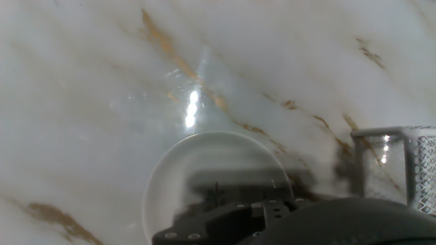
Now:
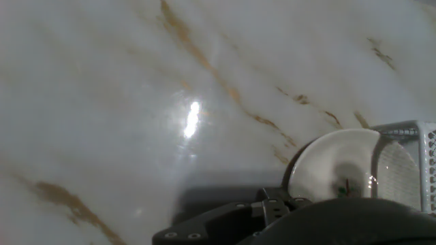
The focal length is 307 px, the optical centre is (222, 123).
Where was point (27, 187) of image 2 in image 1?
[20, 208]
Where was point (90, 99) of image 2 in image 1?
[77, 116]
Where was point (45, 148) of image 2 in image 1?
[34, 168]
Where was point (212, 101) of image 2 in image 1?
[199, 112]
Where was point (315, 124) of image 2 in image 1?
[305, 129]
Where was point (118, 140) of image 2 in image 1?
[107, 156]
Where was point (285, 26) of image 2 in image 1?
[270, 31]
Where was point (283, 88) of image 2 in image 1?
[270, 94]
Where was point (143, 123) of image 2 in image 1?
[131, 138]
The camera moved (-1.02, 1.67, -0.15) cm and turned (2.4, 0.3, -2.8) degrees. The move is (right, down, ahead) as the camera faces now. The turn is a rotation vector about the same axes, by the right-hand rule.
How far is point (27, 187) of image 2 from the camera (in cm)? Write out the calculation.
In image 1: (20, 208)
Lens distortion: small
Corrected for the turn = (20, 208) rotated by (-2.4, -0.3, 2.8) degrees = (11, 212)
Parallax in y = 212 − 187 = 25 px
Pixels from centre = 212 − 123 = 89 px
Depth = (focal length × move down − pixels from centre × move ahead) ÷ parallax = (307 × 1.67 − 89 × (-0.15)) ÷ 25 = (512.69 − (-13.35)) ÷ 25 = 526.04 ÷ 25 = 21.0 cm
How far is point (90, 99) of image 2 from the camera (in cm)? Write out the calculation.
In image 1: (77, 116)
Lens distortion: small
Corrected for the turn = (77, 116) rotated by (-2.4, -0.3, 2.8) degrees = (75, 122)
Parallax in y = 122 − 99 = 23 px
Pixels from centre = 122 − 123 = -1 px
Depth = (focal length × move down − pixels from centre × move ahead) ÷ parallax = (307 × 1.67 − (-1) × (-0.15)) ÷ 23 = (512.69 − 0.15) ÷ 23 = 512.54 ÷ 23 = 22.3 cm
